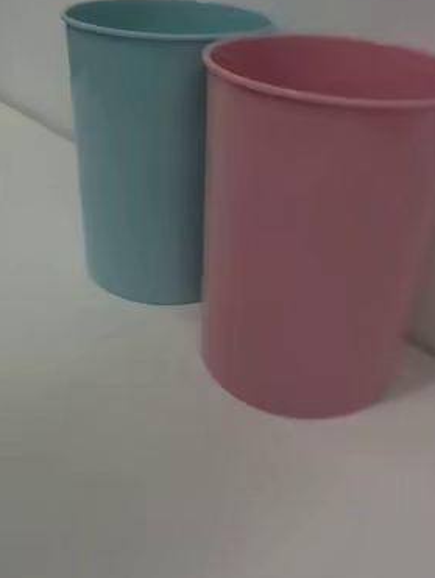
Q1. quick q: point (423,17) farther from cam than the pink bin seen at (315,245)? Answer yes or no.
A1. yes

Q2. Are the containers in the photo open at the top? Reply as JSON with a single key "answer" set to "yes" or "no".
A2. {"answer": "yes"}

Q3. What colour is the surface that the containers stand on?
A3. Off-white or light grey

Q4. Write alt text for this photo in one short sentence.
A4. Two round bins, one pink and one light blue, stand close together on a pale surface.

